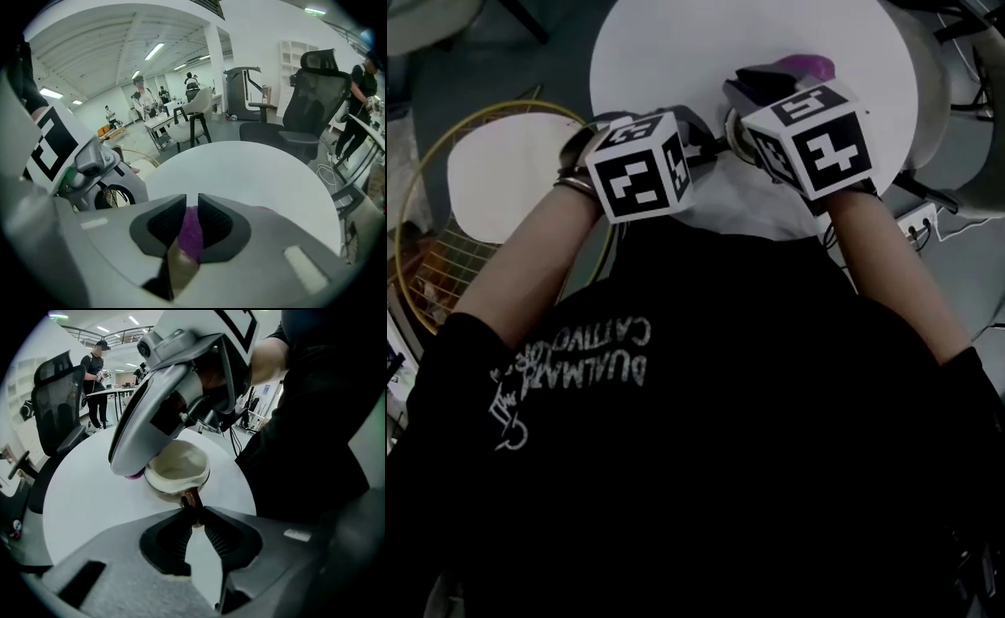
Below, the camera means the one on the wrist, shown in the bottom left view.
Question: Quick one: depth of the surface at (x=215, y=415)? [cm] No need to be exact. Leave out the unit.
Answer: 12

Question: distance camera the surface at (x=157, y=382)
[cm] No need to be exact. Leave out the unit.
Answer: 6

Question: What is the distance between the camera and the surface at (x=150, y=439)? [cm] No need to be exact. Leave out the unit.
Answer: 8

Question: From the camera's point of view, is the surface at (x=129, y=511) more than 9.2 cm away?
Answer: yes

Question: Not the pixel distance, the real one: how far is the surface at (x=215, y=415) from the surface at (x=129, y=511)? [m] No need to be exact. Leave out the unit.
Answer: 0.20

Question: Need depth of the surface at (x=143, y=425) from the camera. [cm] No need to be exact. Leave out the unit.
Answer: 7

